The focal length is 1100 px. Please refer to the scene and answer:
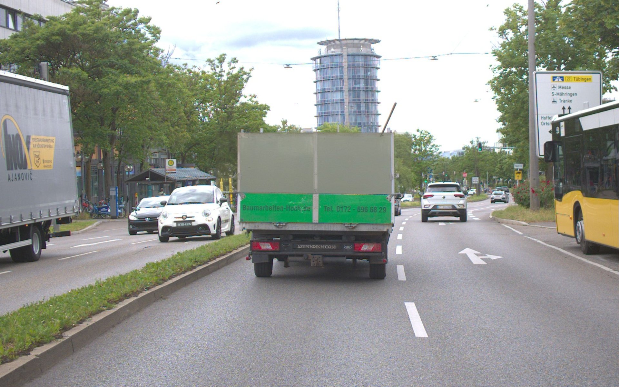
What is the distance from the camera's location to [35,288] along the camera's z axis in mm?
16213

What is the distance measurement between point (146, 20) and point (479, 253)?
1817 inches

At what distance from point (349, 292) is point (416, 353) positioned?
5163 mm

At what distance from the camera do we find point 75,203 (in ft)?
79.9

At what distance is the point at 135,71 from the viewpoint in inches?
2508

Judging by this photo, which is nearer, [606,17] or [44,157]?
[44,157]

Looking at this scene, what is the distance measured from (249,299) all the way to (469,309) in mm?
2776

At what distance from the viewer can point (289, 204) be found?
48.6ft

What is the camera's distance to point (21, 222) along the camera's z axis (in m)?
20.8

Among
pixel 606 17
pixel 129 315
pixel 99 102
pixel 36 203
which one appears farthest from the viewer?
pixel 99 102

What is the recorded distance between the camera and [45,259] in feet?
76.7

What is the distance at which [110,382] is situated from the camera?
321 inches

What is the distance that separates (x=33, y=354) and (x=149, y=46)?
55.3 m

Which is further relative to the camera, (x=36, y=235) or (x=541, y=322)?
(x=36, y=235)

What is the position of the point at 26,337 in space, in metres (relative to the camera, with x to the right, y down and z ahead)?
(-2.28, 1.19, 8.98)

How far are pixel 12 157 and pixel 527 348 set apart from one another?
1314 centimetres

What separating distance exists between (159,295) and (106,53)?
5132 centimetres

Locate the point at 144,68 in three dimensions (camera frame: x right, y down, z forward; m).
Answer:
(-9.06, -6.67, 61.44)

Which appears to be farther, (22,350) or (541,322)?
(541,322)

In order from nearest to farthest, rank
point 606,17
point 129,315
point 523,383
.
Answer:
1. point 523,383
2. point 129,315
3. point 606,17

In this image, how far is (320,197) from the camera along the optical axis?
48.5 ft

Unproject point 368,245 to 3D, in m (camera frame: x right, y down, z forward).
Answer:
(0.94, 0.84, 16.88)

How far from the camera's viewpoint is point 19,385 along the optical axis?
7.64m
